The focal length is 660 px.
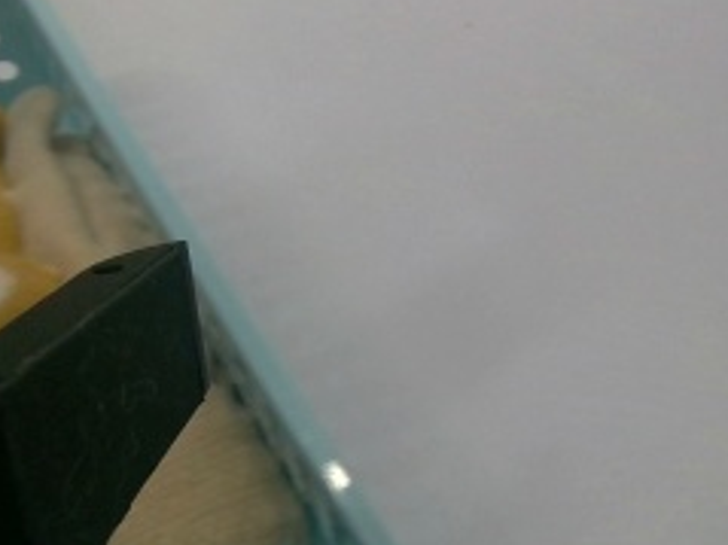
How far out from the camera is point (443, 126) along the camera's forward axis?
301 mm

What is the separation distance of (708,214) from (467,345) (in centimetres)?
12.8

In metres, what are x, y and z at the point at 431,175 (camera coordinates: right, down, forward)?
(0.030, -0.042, 0.286)

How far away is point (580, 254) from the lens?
0.264 metres

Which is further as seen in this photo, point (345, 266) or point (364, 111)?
point (364, 111)

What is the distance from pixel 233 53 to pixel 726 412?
268 mm

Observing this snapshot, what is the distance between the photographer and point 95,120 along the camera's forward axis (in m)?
0.199

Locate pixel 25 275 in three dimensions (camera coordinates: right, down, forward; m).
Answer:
(-0.088, 0.001, 0.190)

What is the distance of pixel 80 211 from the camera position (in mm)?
216

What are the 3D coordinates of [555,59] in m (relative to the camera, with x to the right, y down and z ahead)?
(0.097, -0.108, 0.325)

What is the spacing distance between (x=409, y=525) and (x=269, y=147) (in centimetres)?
16.7

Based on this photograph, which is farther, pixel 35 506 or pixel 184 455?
pixel 184 455

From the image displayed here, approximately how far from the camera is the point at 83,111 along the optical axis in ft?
0.703

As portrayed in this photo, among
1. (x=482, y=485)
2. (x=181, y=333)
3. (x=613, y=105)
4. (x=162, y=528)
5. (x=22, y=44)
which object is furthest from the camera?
(x=613, y=105)

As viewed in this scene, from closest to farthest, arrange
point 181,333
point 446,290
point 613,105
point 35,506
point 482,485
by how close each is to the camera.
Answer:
point 35,506, point 181,333, point 482,485, point 446,290, point 613,105

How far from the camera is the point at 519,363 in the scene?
0.786 ft

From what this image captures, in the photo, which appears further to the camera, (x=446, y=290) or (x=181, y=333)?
(x=446, y=290)

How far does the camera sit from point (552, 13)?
34.3 centimetres

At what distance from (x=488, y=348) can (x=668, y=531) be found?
88mm

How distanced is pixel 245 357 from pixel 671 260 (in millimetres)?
190

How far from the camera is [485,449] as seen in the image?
22.3cm

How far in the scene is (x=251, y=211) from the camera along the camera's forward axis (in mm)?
275

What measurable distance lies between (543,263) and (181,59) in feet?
0.627
